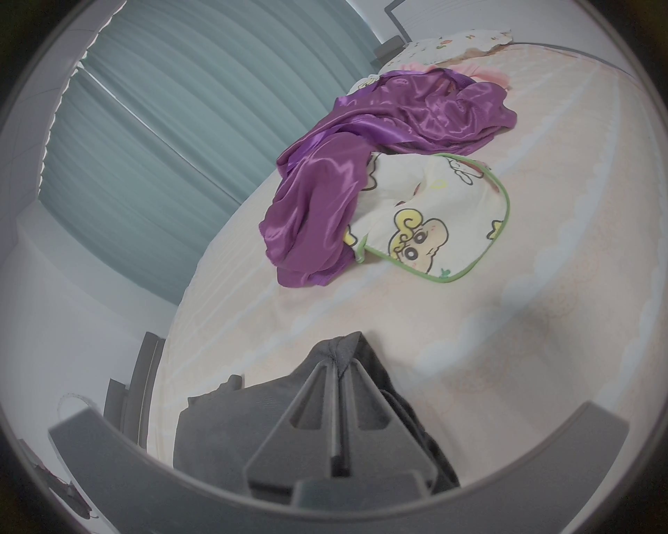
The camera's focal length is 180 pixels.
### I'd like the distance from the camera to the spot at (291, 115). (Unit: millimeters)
~1046 mm.

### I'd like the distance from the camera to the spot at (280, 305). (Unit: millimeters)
~191 mm.

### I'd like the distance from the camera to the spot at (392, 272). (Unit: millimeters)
~127 mm.

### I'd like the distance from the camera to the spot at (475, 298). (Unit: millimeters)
~83 mm.

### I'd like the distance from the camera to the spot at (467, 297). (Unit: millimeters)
~86 mm.

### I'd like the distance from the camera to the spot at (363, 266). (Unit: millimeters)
~147 mm.

